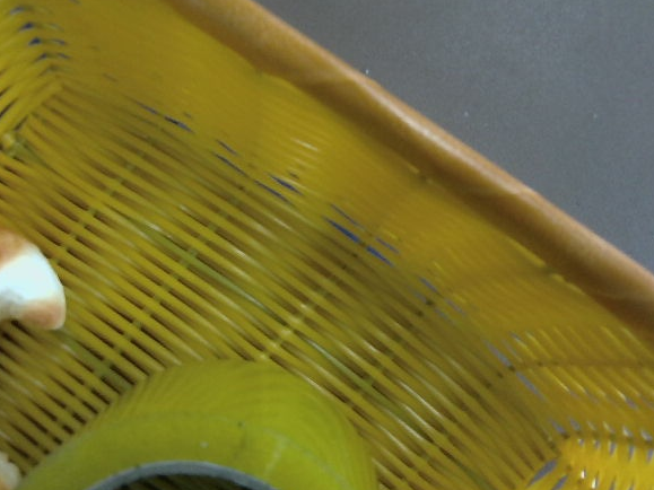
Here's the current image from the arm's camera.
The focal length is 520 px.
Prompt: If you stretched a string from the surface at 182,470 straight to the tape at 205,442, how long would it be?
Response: 9 mm

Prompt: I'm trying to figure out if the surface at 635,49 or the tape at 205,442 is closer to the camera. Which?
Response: the tape at 205,442

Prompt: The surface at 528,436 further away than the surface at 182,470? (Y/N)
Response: Y

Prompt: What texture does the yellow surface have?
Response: woven strips with gaps

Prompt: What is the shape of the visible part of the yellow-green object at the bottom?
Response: a curved arch

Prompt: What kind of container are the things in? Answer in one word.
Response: basket

